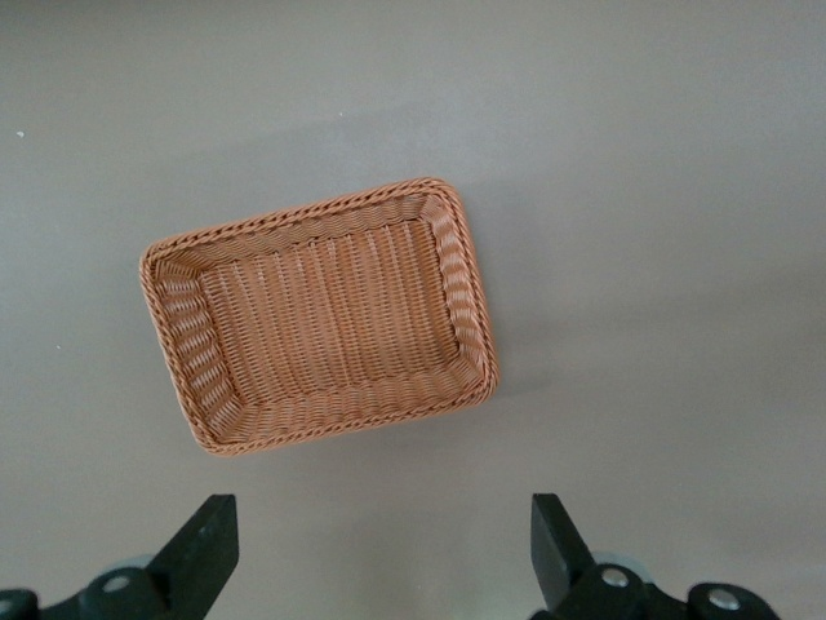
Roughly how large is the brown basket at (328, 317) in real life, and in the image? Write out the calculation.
True size ≈ 34.1 cm
Edges: (167, 357), (478, 283)
Apparent size = √((478 - 167)² + (357 - 283)²) = 320 px
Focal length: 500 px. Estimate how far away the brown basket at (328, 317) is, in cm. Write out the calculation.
Distance = focal length × true size / apparent size = 500 × 34.1 / 320 = 53.3 cm
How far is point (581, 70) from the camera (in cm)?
53.5
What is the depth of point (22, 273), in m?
0.580
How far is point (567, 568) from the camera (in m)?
0.114
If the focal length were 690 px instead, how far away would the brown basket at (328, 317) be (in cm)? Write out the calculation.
Distance = focal length × true size / apparent size = 690 × 34.1 / 320 = 73.5 cm
